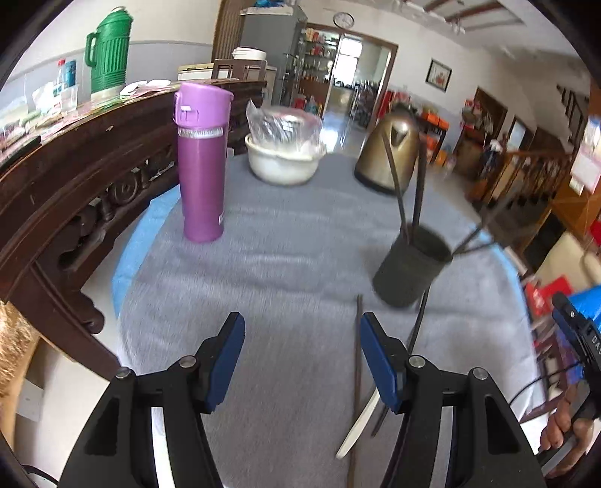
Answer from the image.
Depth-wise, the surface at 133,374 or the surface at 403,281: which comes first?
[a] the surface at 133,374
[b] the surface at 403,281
a
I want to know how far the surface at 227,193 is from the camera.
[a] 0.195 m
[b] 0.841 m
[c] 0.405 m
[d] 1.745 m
c
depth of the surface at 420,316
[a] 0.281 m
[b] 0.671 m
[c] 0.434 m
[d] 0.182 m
a
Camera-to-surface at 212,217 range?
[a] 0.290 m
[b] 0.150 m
a
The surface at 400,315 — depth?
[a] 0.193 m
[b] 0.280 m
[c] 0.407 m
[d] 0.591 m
b
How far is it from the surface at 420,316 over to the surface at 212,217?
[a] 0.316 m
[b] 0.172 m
a
